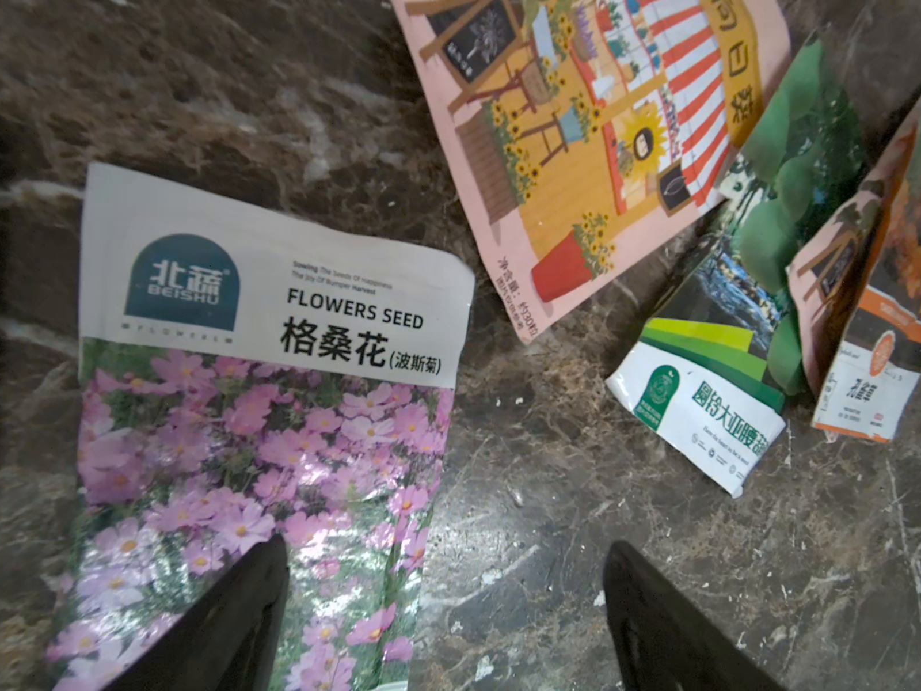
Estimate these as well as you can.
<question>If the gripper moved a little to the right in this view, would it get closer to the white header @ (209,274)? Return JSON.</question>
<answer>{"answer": "no"}</answer>
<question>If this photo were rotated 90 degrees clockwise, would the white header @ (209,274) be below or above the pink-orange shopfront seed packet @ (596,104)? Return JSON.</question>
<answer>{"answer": "above"}</answer>
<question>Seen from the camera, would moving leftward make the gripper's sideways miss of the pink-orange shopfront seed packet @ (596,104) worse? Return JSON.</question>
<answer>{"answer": "yes"}</answer>
